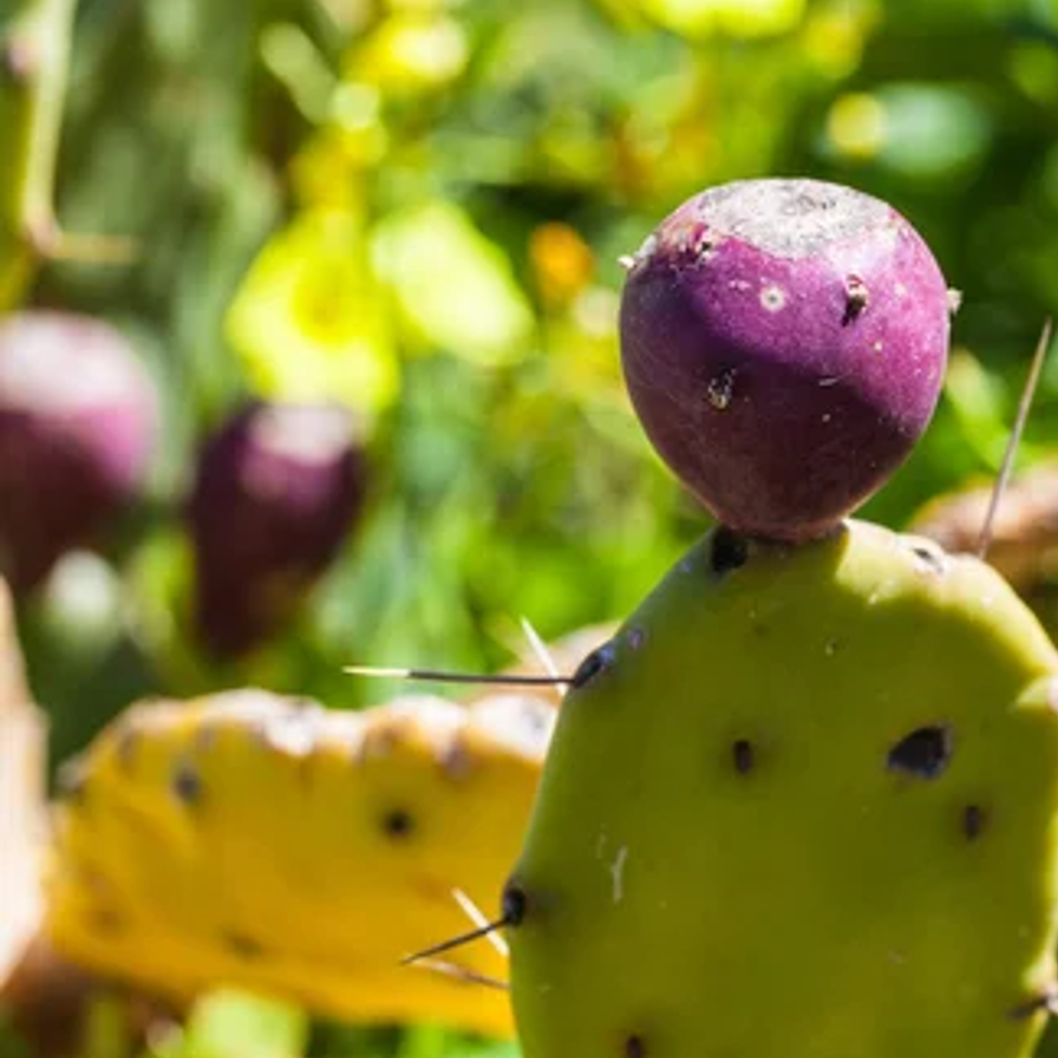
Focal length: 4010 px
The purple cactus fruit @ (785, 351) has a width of 49 mm.
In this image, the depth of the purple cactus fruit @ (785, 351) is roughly 543 mm.
